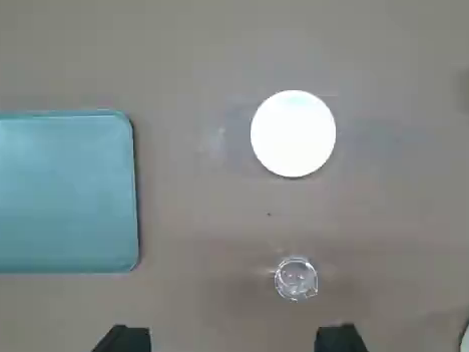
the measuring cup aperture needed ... 70 millimetres.
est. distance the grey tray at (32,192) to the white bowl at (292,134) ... 414 millimetres.
